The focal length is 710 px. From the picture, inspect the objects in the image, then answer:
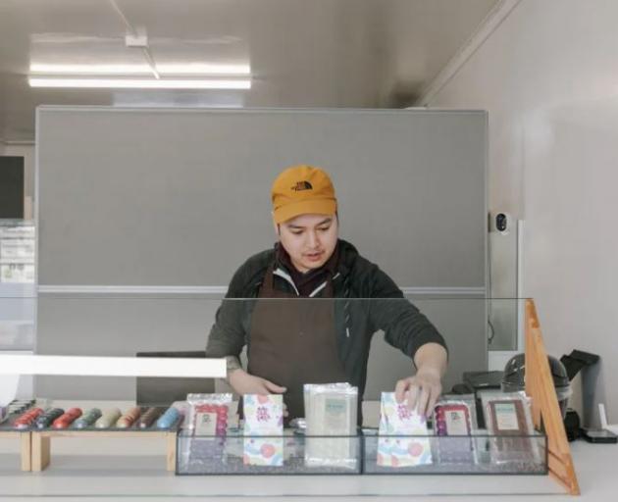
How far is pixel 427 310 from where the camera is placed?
1467 mm

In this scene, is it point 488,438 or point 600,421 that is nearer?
point 488,438

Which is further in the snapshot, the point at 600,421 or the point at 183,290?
the point at 183,290

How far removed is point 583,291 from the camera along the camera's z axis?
108 inches

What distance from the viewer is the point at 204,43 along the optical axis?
477 centimetres

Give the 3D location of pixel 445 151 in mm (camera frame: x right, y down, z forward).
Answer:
(590, -430, 3074)

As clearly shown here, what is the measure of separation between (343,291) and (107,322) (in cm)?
54

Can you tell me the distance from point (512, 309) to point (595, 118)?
145 cm

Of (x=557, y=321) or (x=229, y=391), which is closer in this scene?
(x=229, y=391)

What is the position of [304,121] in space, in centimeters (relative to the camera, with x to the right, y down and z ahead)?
(-2, -56, 309)

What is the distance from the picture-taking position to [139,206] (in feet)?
10.0

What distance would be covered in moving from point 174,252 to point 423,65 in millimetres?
3109

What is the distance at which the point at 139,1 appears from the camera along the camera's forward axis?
388 centimetres

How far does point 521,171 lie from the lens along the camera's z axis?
366 centimetres

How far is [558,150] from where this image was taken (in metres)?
3.07

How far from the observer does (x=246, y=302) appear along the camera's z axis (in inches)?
57.2

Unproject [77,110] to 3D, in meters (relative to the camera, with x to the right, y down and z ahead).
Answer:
(-1.00, -0.60, 3.06)

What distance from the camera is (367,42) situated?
470cm

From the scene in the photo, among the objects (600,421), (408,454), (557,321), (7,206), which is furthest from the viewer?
(7,206)

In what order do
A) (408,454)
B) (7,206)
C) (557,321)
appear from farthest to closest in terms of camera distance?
(7,206) > (557,321) > (408,454)

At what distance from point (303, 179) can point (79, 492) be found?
0.84 m

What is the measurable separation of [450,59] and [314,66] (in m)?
1.01

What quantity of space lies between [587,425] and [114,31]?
11.8 ft
